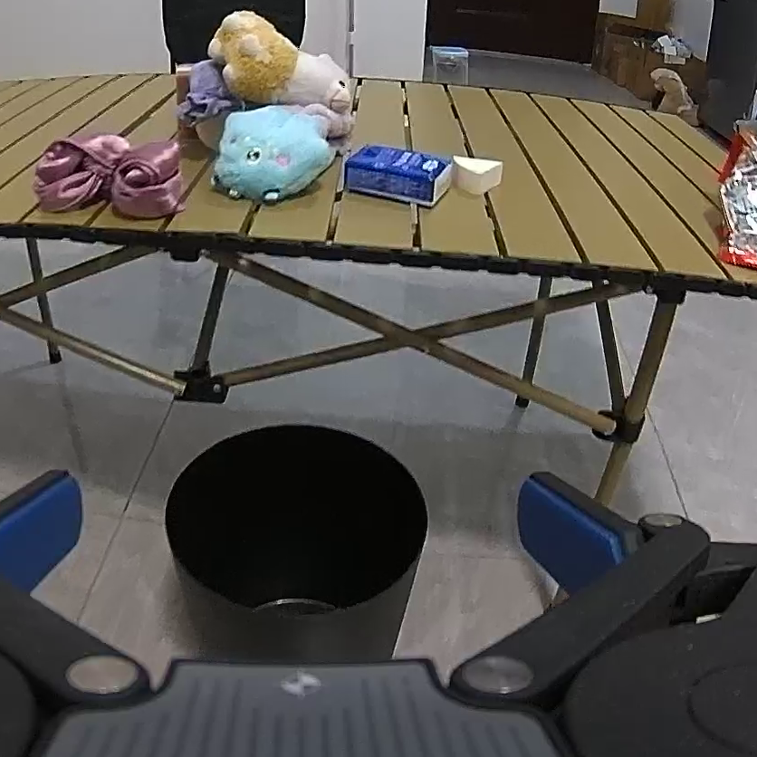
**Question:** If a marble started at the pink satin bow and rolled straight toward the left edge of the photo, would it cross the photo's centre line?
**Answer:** no

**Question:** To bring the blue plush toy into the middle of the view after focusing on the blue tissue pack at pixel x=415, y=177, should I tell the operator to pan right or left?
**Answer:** left

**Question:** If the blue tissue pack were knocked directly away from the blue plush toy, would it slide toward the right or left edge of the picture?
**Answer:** right

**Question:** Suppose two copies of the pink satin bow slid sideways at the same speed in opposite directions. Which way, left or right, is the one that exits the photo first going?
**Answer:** left

